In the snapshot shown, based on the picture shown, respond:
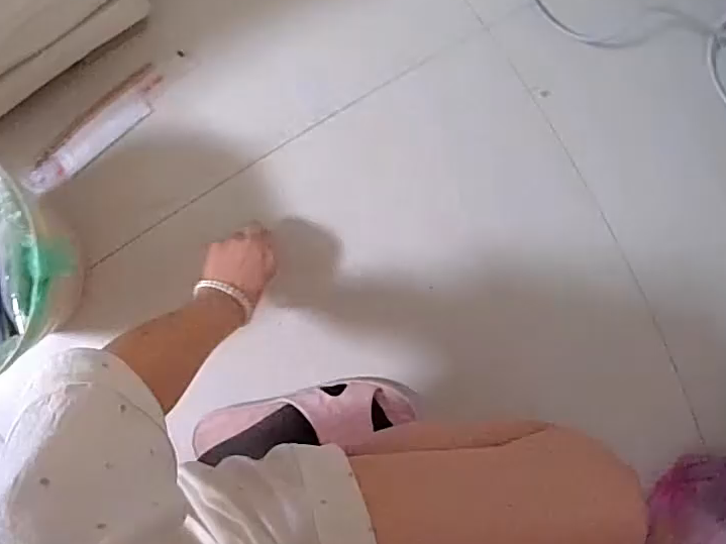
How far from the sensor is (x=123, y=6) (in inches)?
24.32

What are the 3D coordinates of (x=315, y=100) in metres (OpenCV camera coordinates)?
(-0.051, -0.197, 0.702)

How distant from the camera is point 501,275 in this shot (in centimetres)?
73.9

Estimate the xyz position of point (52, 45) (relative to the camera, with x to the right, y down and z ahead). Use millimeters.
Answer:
(-327, -253, 588)

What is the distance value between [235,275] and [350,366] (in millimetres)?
191

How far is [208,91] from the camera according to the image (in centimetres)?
69.6

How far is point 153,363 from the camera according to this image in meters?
0.464

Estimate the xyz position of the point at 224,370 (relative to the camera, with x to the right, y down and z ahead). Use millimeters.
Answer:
(-156, 113, 692)

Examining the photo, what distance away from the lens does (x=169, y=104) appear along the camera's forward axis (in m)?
0.694

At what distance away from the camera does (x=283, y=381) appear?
69.9cm

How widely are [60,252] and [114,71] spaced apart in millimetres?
234

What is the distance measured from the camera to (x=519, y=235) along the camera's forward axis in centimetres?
74.1

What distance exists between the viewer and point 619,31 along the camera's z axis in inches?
29.50

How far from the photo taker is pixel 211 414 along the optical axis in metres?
0.695

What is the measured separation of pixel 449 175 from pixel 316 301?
215 mm
